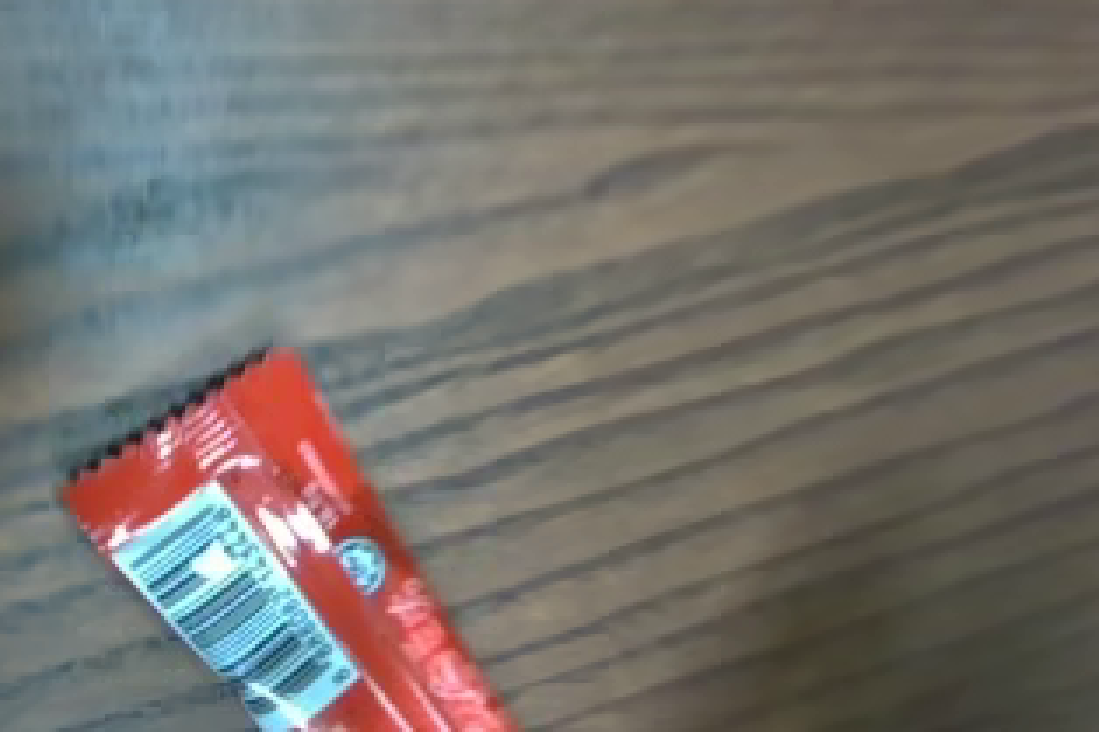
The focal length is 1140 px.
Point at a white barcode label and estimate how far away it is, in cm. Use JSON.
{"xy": [211, 576], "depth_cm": 15.0}
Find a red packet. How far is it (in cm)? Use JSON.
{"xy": [225, 506], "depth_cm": 14.9}
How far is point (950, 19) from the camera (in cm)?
18.5
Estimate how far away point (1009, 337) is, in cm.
19.9
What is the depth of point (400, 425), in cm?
15.9
